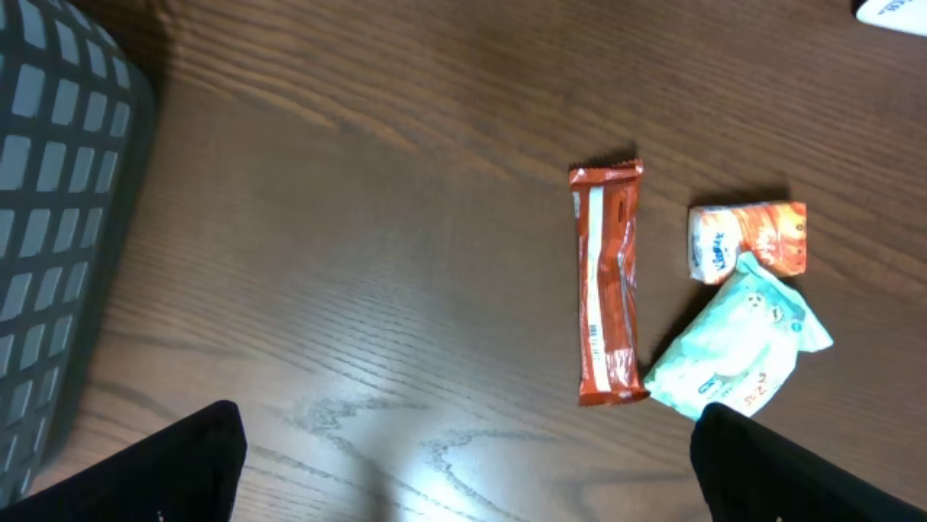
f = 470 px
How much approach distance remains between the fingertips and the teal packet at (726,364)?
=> Approx. 19.2 cm
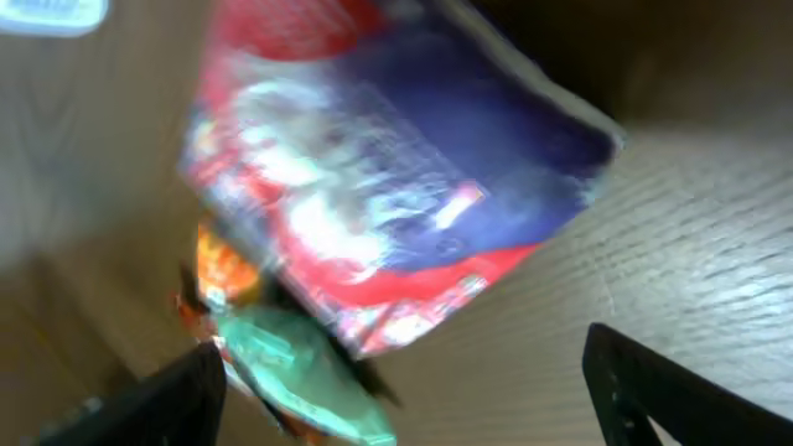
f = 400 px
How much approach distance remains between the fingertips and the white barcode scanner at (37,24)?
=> Approx. 18.1 cm
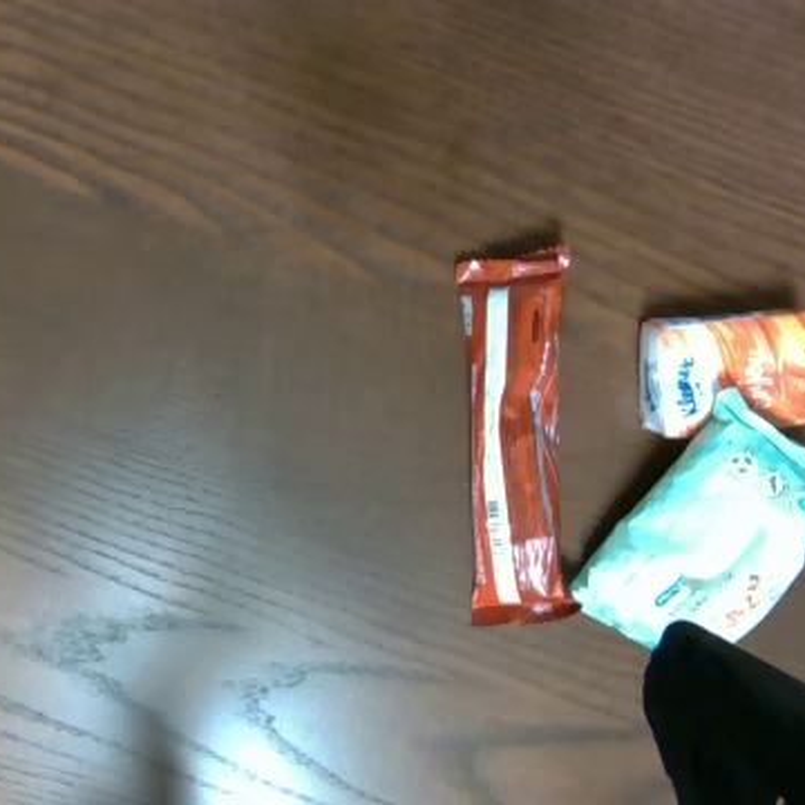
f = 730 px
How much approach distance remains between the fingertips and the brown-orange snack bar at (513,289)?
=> Approx. 25.5 cm
